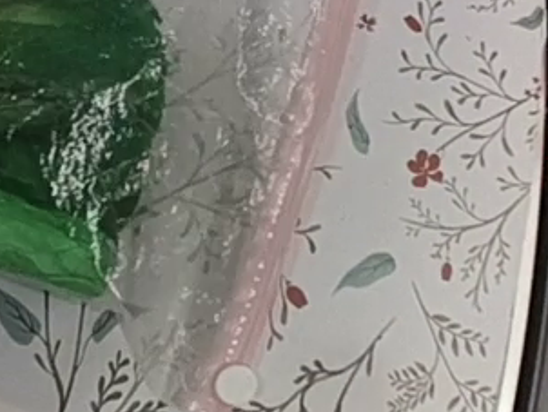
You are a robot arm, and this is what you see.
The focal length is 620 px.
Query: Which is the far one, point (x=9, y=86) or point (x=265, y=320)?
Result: Point (x=265, y=320)
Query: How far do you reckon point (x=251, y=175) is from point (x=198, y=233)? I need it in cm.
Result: About 3.5 cm
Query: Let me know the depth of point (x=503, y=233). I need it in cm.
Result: About 28.1 cm
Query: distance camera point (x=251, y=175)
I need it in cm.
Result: About 27.2 cm
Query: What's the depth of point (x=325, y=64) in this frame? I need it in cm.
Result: About 29.2 cm
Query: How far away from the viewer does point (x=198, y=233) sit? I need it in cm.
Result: About 26.1 cm
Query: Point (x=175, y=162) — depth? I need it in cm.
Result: About 26.8 cm
